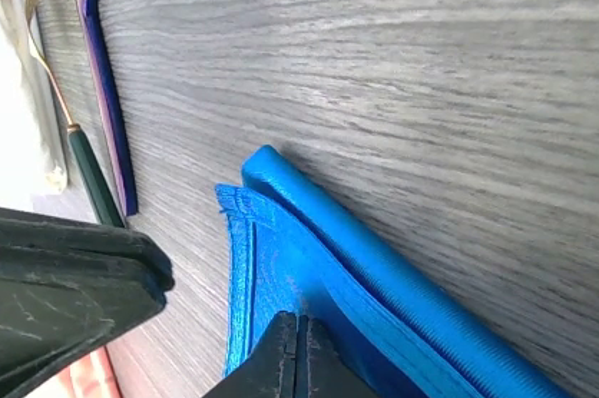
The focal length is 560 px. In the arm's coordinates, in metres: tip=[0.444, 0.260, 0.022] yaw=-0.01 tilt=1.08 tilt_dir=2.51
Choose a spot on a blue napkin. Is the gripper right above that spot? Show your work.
Blue napkin: at (305, 258)
Where the gripper would land: (320, 323)
Offset right in the image ≈ 0.007 m, after correcting for the viewing angle (in raw pixels, the point is left of the landing spot)
Offset up in the image ≈ 0.022 m
Image right, in the arm's axes = (cos(yaw), sin(yaw)) = (cos(-0.01), sin(-0.01)) = (1.000, -0.010)
Image up, in the arm's axes = (-sin(yaw), cos(yaw)) = (0.010, 1.000)
Move = offset right × image right + offset up × image up = 0.007 × (1.000, -0.010) + 0.022 × (0.010, 1.000) = (0.007, 0.022) m
Target = tip + move = (0.444, 0.260) + (0.007, 0.022) = (0.451, 0.282) m
Length of the move = √(0.007² + 0.022²) = 0.023 m
Lined up (within 0.02 m)? 0.023 ≥ 0.02, so no
